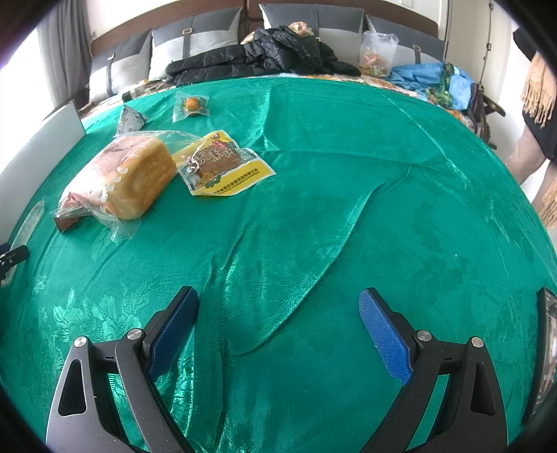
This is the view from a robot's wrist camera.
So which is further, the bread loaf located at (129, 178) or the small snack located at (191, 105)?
Looks like the small snack.
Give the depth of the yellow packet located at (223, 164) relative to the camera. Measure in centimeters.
The depth is 18.6 centimeters.
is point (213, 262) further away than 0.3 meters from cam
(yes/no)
No
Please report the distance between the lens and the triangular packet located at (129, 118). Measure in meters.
Close to 0.245 meters.
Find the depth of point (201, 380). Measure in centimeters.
Close to 8.8 centimeters.
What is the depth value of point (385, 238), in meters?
0.139 meters from the camera.
